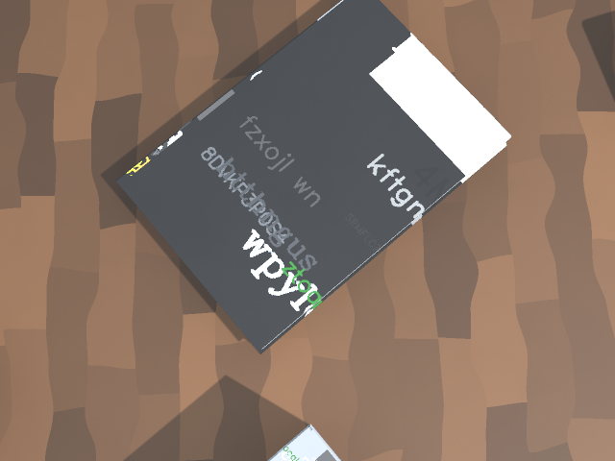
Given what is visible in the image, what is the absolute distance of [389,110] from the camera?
18.76 inches

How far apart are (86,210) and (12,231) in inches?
1.61

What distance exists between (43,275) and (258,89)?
0.150 meters

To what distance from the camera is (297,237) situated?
0.461 m

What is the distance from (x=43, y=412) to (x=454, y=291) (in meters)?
0.219

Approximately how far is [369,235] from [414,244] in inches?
1.10

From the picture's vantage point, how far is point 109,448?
45.3 centimetres

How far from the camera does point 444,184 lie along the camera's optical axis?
466 millimetres

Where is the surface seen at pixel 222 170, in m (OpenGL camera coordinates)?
(-0.045, 0.031, -0.472)

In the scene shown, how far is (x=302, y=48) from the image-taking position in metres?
0.487

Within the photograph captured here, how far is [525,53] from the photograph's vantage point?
19.55 inches

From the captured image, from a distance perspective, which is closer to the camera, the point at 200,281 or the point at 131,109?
the point at 200,281

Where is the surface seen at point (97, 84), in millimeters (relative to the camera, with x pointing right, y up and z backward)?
(-117, 82, -501)

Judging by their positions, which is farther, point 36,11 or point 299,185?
point 36,11

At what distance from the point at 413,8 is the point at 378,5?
25 millimetres

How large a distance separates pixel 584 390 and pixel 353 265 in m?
0.132

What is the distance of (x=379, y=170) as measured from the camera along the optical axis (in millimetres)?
469

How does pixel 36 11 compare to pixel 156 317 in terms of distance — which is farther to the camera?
pixel 36 11

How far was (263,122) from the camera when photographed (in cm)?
47.7

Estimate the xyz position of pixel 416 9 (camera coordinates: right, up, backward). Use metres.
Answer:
(0.061, 0.124, -0.505)

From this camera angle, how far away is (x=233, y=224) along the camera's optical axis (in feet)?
1.523
